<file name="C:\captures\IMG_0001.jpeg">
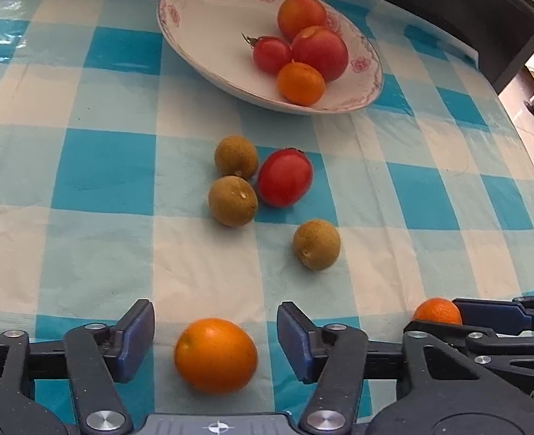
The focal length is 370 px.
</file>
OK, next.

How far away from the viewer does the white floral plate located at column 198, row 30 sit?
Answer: 271 mm
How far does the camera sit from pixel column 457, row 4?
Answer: 368 mm
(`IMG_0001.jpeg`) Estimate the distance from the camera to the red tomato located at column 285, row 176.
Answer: 209 mm
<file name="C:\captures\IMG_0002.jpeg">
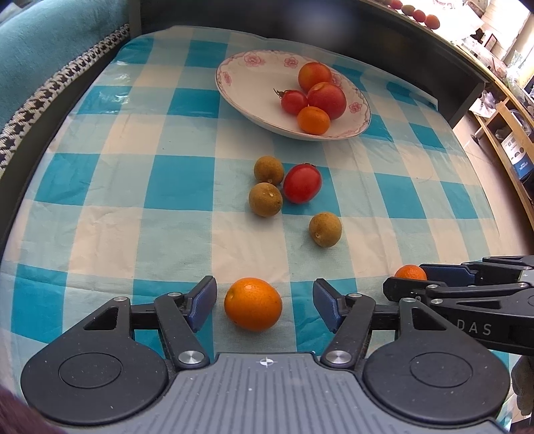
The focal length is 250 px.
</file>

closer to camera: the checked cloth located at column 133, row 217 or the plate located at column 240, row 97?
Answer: the checked cloth
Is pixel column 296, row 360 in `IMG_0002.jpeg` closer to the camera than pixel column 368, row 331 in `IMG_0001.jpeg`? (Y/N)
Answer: Y
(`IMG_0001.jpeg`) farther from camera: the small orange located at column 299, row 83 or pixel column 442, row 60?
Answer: pixel column 442, row 60
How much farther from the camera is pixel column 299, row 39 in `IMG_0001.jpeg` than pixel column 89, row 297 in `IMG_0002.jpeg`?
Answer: 121 mm
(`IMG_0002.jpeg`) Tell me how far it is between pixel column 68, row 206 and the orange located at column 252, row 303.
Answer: 173 mm
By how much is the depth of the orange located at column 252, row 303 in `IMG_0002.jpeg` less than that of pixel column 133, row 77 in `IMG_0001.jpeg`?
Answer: 100 mm
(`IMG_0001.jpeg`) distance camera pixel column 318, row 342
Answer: 109 mm
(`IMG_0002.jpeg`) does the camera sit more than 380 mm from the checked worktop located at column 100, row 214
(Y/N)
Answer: N
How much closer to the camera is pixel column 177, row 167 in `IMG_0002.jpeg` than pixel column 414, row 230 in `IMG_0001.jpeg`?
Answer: 44 mm
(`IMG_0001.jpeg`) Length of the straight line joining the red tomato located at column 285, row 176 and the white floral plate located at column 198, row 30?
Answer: 156 mm
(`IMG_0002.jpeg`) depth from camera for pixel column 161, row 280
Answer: 161 mm
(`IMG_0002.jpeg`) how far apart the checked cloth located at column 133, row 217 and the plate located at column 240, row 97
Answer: 176 mm
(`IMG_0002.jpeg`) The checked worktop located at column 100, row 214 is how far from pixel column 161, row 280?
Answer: 77 mm
